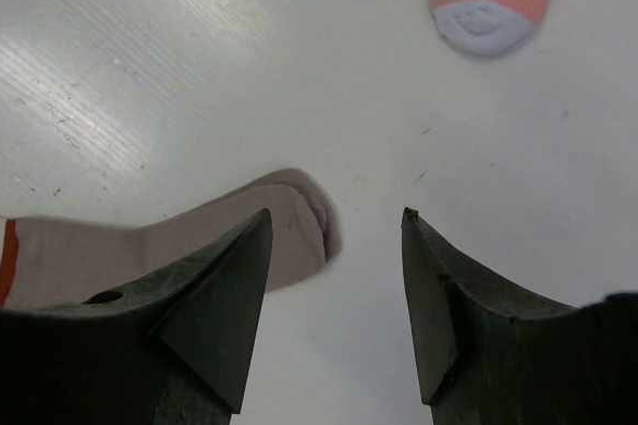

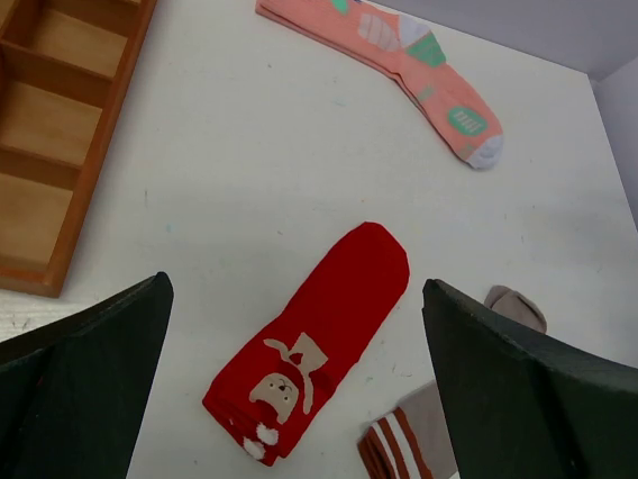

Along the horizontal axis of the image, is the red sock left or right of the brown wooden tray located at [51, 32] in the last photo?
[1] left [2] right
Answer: [2]
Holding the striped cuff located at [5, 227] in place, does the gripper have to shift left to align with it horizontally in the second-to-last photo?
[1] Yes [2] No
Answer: [1]
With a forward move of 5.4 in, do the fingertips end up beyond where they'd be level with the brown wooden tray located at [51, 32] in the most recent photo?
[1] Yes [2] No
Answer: [2]
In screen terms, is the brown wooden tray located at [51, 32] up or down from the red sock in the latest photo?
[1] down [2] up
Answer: [2]
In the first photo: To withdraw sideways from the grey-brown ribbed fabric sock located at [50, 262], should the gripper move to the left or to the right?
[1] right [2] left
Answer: [1]
